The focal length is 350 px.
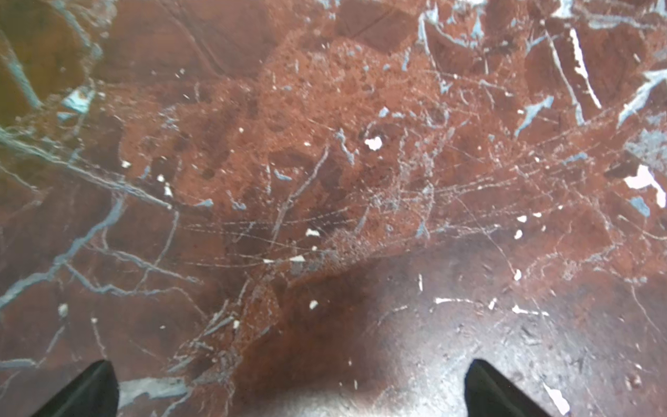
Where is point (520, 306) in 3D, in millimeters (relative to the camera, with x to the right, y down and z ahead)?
(71, 35, 150)

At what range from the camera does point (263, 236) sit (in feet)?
0.460

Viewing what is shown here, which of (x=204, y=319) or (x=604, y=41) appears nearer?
(x=204, y=319)

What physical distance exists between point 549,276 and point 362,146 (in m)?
0.086

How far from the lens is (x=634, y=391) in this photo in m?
0.154

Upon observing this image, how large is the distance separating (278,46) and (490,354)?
5.57 inches

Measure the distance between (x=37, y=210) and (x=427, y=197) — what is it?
0.517 feet

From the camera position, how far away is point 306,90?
0.473 ft

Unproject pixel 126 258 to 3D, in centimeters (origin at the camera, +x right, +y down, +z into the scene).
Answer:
(-8.3, 1.9, 13.4)

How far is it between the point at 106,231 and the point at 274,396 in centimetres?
8.9

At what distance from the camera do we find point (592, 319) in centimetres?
15.3

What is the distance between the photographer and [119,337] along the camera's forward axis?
5.22 inches

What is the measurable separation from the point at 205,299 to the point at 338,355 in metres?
0.055

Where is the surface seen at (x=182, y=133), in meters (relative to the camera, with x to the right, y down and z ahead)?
(-0.063, -0.029, 0.138)

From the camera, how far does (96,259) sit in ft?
0.434

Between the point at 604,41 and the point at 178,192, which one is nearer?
the point at 178,192

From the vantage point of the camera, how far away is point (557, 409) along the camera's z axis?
150mm

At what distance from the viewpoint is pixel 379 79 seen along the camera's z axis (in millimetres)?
148

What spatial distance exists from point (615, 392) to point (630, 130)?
0.095m

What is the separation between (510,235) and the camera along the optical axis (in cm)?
15.1
